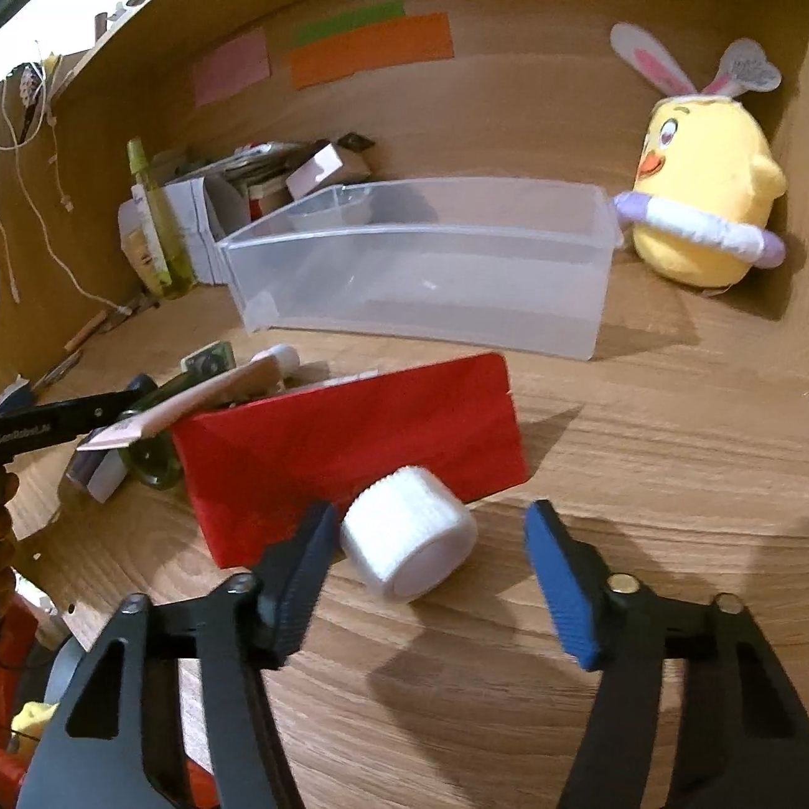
For this image, determine the depth of the yellow chick plush near 704,206. Use a full sentence.
The z-distance from the camera to the yellow chick plush near 704,206 is 18.7 cm.
Planning a pinch grasp on the white tape roll near 408,539: how wide is it? Use a full sentence.
The width across the white tape roll near 408,539 works out to 3.6 cm.
The red box near 349,448 vs the white tape roll near 408,539, which is nearer the lens? Use a full sentence.
Measured from the camera, the closer of the red box near 349,448 and the white tape roll near 408,539 is the white tape roll.
Next, the distance between the white tape roll near 408,539 and the red box near 349,448. Use a full sentence.
Between the white tape roll near 408,539 and the red box near 349,448, the distance is 4.5 cm.
